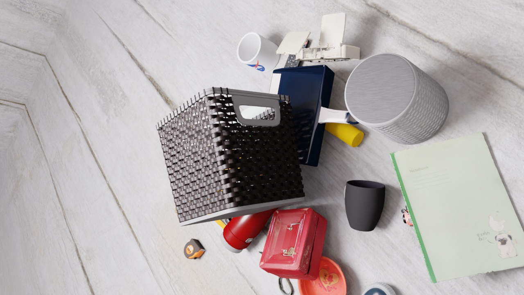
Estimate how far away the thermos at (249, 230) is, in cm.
103.5
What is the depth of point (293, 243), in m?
0.854
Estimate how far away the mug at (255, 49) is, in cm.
110.7
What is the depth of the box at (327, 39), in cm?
89.4
